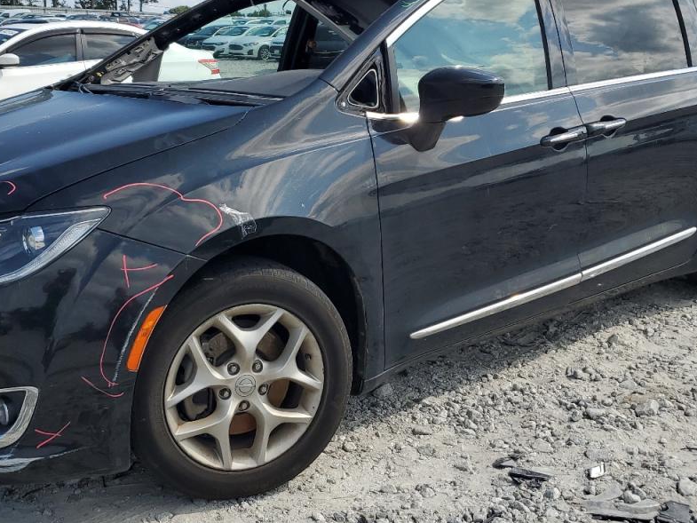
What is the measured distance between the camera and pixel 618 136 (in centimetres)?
395

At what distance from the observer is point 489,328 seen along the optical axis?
366 centimetres

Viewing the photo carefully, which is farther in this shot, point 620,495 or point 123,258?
point 620,495

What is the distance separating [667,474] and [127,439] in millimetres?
1838

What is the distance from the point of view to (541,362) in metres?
4.27

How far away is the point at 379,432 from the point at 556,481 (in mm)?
712

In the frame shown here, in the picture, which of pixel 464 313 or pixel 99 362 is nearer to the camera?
pixel 99 362

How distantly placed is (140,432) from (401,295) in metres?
1.04

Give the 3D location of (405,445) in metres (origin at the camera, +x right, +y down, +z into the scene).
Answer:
(0.21, 0.69, 3.49)

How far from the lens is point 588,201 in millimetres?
3874

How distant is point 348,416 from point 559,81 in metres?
1.63

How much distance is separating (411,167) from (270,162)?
0.56 meters

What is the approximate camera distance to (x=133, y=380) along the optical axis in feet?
8.80

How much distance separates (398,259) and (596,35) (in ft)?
5.06

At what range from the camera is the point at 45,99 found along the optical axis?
12.5 feet

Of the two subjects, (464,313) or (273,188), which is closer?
(273,188)

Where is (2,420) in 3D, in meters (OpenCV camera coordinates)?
(-0.99, 0.46, 2.62)

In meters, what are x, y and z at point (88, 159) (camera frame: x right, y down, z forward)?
(-0.80, -0.31, 2.78)

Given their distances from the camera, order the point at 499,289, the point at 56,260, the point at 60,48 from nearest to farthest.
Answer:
the point at 56,260
the point at 499,289
the point at 60,48

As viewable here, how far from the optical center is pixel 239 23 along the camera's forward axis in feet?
13.9

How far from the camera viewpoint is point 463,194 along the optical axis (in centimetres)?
337

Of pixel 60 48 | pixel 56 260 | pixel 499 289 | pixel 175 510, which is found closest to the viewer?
pixel 56 260

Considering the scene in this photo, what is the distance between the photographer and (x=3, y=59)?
1014 centimetres
